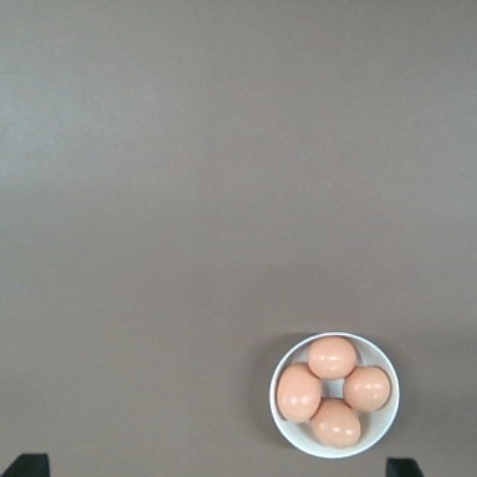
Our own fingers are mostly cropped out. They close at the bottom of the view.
<question>Along the approach axis only, how far from the fingertips to the bowl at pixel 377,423?</question>
<answer>13.9 inches</answer>
<question>left or right of the jaws: the bowl</question>
<answer>right</answer>
<question>How far apart sideways are the gripper tips and the egg at pixel 337,429, and in what direction?</question>
<answer>3.2 inches to the right</answer>
<question>How far into the scene is the egg at pixel 337,429, counting from the camera?</question>
<answer>19.9 inches</answer>
